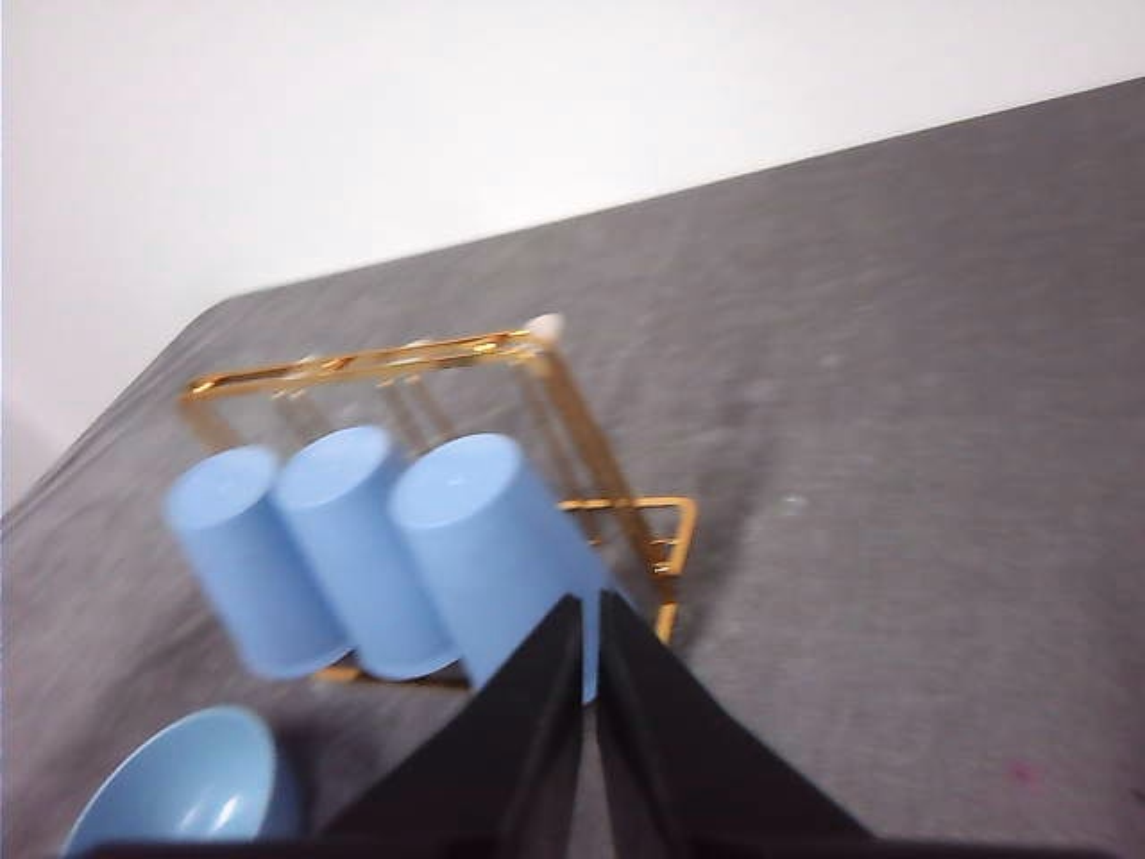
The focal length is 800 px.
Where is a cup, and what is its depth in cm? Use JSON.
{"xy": [331, 493], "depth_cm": 35.0}
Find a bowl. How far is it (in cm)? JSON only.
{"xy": [208, 779], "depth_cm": 42.2}
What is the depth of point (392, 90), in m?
0.769
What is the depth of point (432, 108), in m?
0.770
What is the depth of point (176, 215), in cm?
97.6
